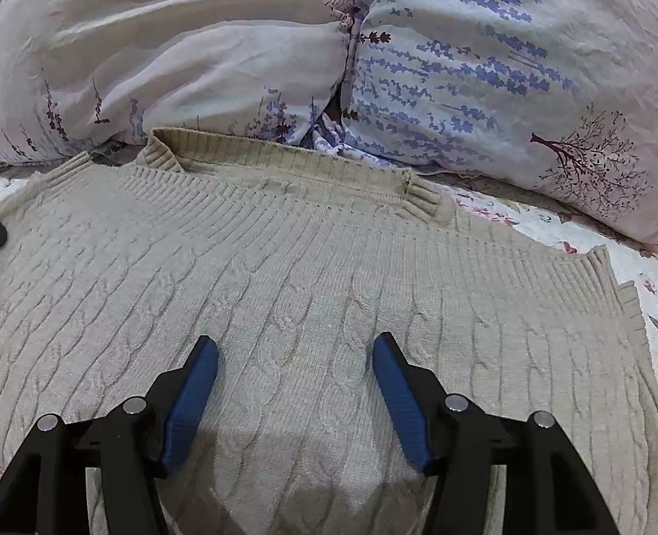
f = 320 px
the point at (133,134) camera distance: 20 centimetres
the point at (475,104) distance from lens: 18 centimetres
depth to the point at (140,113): 19 centimetres
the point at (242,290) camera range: 13 centimetres
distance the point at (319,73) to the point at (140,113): 14 centimetres
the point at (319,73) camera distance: 20 centimetres
